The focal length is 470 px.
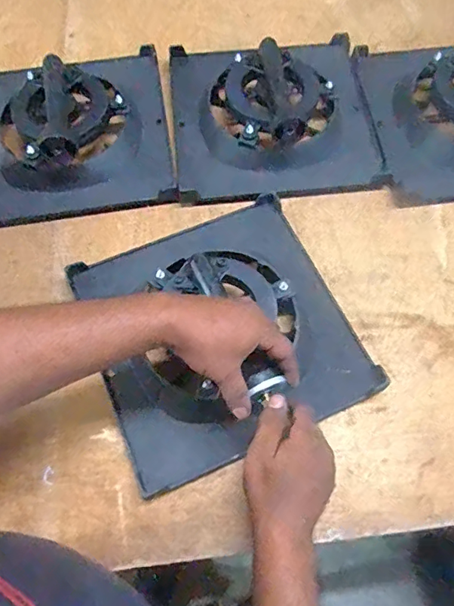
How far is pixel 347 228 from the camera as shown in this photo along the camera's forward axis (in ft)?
2.161

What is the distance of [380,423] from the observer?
545 millimetres

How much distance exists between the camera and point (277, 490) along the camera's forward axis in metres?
0.399

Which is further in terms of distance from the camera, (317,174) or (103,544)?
(317,174)

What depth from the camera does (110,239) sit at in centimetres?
65.4

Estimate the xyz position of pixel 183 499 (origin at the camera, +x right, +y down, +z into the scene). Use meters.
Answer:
(-0.047, 0.213, 0.515)

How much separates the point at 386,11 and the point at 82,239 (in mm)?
680

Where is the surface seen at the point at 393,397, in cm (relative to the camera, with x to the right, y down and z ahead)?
(19.6, 11.0, 55.7)

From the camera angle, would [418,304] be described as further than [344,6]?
No

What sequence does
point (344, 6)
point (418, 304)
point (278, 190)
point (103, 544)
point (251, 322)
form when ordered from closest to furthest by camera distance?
point (251, 322), point (103, 544), point (418, 304), point (278, 190), point (344, 6)

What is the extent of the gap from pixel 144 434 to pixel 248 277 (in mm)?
214

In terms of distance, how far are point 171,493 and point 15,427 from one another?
0.196 meters

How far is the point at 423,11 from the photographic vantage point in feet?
2.751

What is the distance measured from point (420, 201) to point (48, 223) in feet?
1.717

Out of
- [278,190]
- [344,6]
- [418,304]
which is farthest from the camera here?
[344,6]

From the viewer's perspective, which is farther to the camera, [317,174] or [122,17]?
[122,17]

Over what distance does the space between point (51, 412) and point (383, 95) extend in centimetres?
65.0

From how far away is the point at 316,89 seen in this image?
0.689 meters

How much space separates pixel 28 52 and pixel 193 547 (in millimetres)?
826

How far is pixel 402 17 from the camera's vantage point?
0.838 metres

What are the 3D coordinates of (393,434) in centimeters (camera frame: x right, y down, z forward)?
(19.0, 15.0, 54.2)

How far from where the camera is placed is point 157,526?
19.79 inches

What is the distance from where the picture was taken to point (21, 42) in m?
0.834
